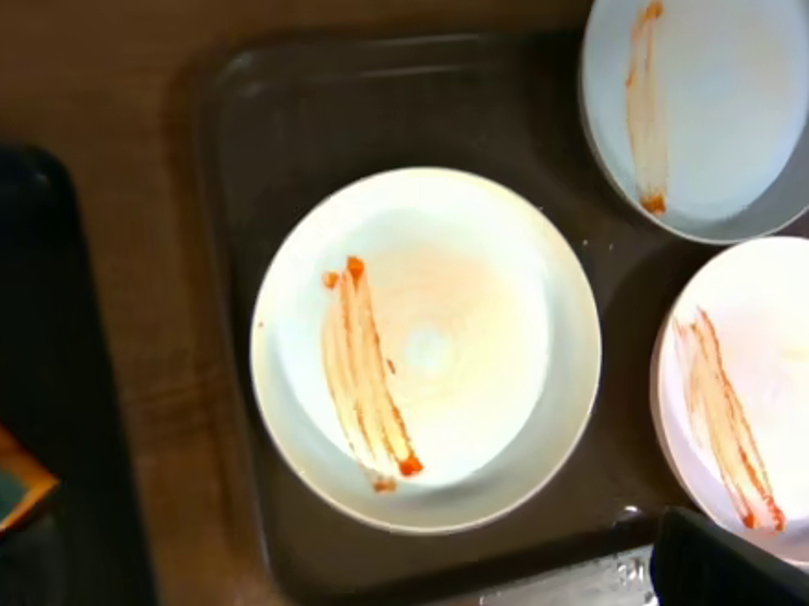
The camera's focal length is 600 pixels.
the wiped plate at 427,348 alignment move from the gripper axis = 0.036 m right, 0.080 m down
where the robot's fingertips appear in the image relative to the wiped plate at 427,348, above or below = below
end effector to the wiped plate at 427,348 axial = 0.222 m
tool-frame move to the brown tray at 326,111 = 0.019 m left, 0.037 m up, 0.272 m forward
